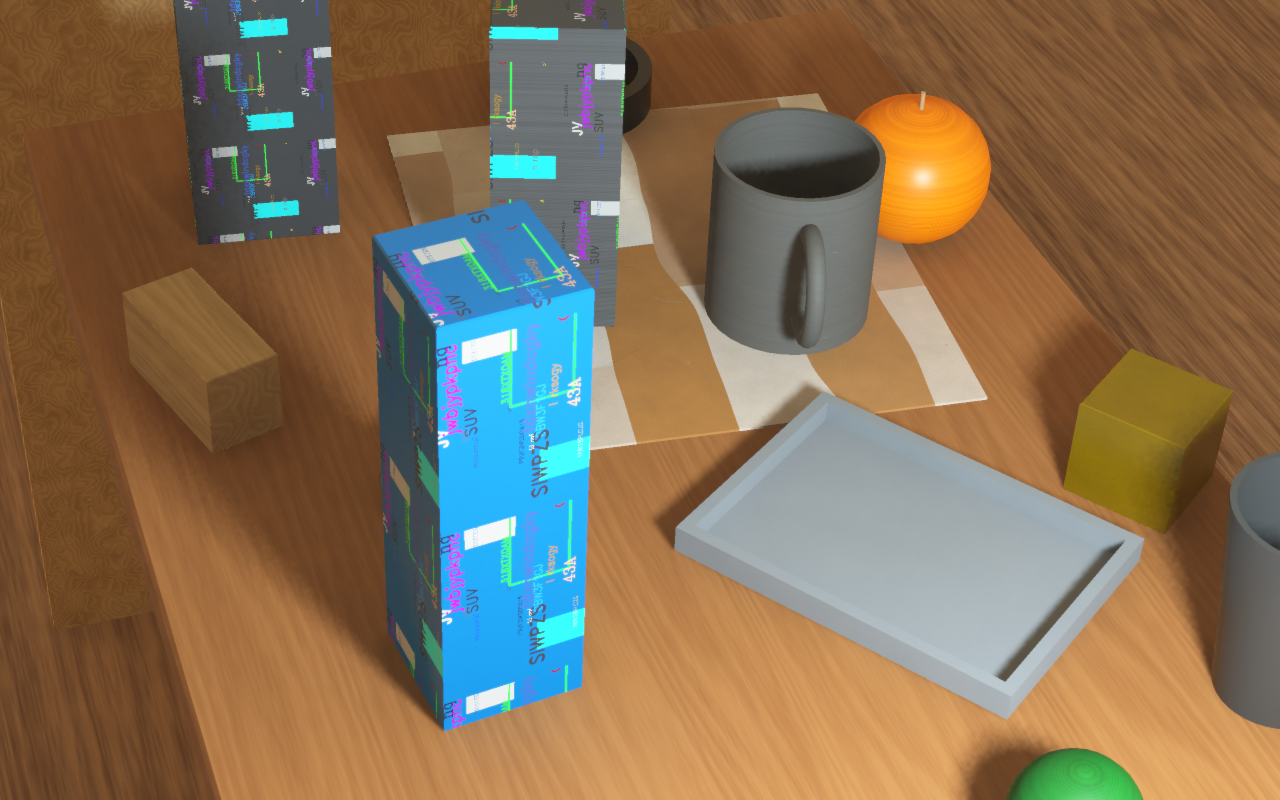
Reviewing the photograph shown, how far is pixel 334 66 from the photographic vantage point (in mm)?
1787

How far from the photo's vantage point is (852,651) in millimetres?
1070

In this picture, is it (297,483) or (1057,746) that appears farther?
(297,483)

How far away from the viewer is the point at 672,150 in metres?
1.379

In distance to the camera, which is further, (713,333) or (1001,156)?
(1001,156)

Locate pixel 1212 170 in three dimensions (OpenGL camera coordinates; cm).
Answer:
(63.3, 25.4, -265.5)

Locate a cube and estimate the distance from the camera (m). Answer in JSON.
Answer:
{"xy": [1147, 440], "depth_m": 1.115}

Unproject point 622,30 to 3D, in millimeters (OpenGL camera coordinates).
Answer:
(-8, 175, -1136)

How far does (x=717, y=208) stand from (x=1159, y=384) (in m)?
0.237

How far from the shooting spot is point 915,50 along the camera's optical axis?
9.294 feet

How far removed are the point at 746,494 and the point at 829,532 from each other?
46 millimetres

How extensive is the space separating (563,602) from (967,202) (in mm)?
390

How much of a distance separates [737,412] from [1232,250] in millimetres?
1469

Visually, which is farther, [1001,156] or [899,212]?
[1001,156]

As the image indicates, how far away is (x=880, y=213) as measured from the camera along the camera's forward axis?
127.9cm

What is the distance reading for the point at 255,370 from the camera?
1.145m

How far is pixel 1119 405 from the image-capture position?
1127 mm

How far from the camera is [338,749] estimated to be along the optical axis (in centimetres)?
101.3
